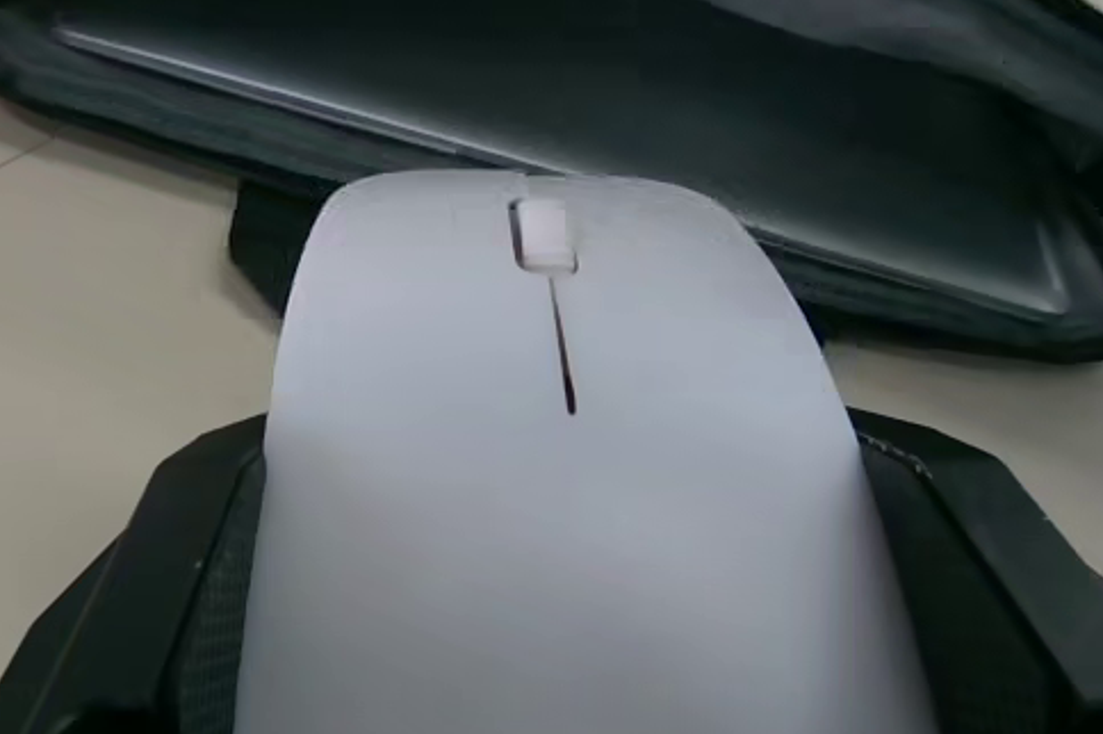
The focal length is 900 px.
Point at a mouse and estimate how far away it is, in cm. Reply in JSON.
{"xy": [579, 650], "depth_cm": 7.2}
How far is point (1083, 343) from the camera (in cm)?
24.5
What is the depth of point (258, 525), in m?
0.079
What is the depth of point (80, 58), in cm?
25.5
